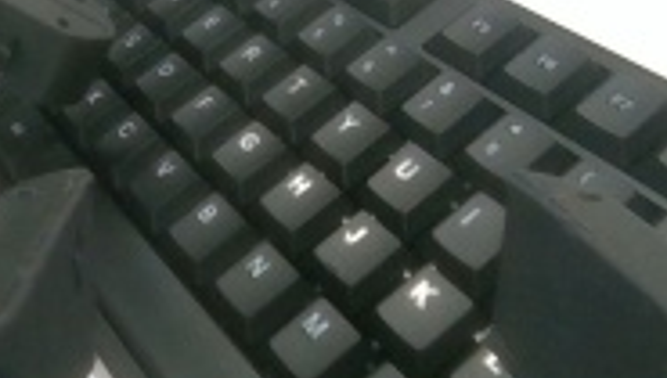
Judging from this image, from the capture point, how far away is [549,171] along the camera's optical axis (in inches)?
6.46

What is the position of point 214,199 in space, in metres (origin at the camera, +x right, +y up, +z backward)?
(-0.027, -0.002, -0.174)

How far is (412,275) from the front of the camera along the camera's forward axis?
0.515 feet

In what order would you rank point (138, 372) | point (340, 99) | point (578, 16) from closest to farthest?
point (138, 372)
point (340, 99)
point (578, 16)

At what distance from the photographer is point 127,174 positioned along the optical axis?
0.612 feet

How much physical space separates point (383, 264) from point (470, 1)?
7.8 cm

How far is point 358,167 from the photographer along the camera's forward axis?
17.4 cm

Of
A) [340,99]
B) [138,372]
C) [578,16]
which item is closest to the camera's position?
[138,372]

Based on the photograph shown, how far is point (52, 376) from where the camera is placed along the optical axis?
7.6 cm

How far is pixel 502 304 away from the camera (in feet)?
0.333

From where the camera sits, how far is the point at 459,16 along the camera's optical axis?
0.196m

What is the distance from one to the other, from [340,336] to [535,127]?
0.198ft

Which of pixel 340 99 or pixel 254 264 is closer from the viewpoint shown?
pixel 254 264

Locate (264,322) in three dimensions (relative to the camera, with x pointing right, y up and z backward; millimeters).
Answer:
(-14, -27, -156)

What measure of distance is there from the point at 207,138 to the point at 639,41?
112 mm

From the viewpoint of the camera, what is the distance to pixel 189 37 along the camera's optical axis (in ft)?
0.684

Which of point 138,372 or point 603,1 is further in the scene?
point 603,1

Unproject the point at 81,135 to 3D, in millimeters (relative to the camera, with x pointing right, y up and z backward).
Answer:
(-66, 14, -197)

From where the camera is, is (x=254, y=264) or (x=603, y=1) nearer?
(x=254, y=264)

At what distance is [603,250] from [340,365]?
2.94 inches

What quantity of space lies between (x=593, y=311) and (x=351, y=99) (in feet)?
0.375

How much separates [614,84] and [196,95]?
96 mm

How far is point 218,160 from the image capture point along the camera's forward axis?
0.180 meters
